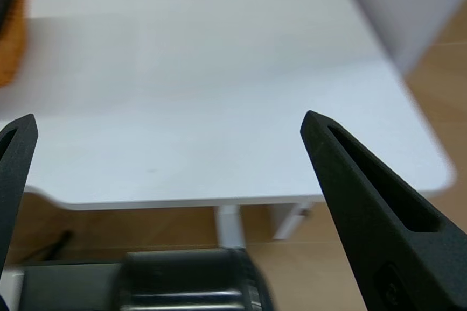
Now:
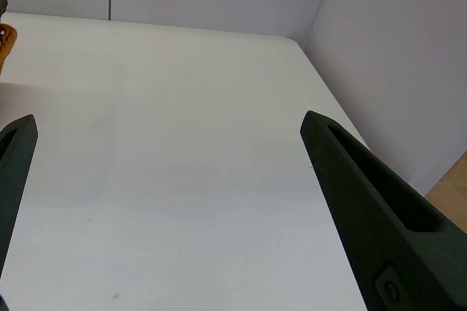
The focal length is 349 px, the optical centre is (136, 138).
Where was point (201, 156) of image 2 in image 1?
[203, 61]
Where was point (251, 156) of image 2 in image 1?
[247, 54]
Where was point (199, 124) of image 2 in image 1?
[201, 32]
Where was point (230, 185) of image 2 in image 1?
[228, 81]
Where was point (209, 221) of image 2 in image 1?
[210, 111]
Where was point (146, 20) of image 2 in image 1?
out of view
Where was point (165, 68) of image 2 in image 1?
out of view
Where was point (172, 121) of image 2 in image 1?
[177, 34]
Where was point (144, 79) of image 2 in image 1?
out of view
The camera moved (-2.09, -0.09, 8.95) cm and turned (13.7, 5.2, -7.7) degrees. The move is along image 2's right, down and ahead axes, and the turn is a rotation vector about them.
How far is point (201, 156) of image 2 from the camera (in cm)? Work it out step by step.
In image 1: (203, 61)
Lens distortion: small
With the camera's turn undone = (203, 61) rotated by (-13.7, -5.2, 7.7) degrees = (173, 153)
Parallax in x = 173 - 201 = -28 px
Pixels from centre = 173 - 136 = 37 px
Depth = (focal length * move right - pixels from centre * move ahead) / parallax = (349 * (-2.09) - 37 * 8.95) / (-28) = (-729.41 - 331.15) / (-28) = -1060.56 / (-28) = 37.9 cm
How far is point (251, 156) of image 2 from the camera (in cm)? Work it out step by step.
In image 1: (247, 54)
Lens distortion: small
With the camera's turn undone = (247, 54) rotated by (-13.7, -5.2, 7.7) degrees = (215, 153)
Parallax in x = 215 - 251 = -36 px
Pixels from centre = 215 - 136 = 79 px
Depth = (focal length * move right - pixels from centre * move ahead) / parallax = (349 * (-2.09) - 79 * 8.95) / (-36) = (-729.41 - 707.05) / (-36) = -1436.46 / (-36) = 39.9 cm
